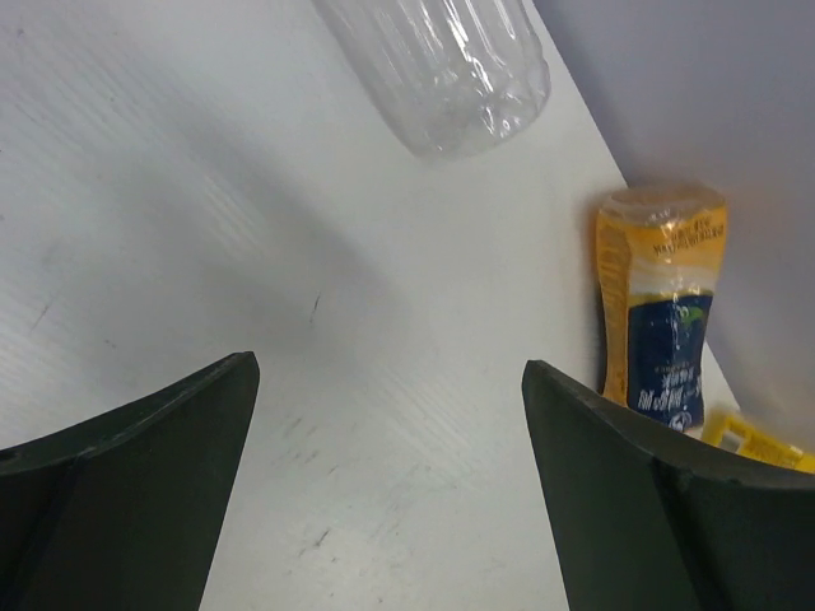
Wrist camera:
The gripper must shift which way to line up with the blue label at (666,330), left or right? Right
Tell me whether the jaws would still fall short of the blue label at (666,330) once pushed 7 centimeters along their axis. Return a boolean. True
